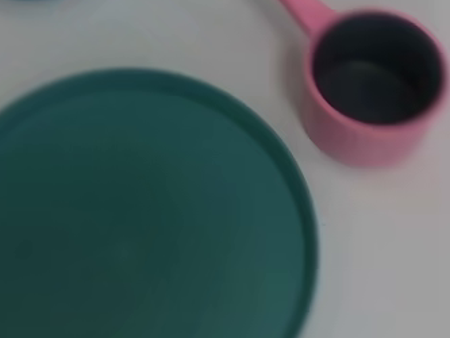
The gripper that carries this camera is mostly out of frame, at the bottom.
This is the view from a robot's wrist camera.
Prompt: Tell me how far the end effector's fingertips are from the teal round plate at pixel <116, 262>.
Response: 37.2 cm

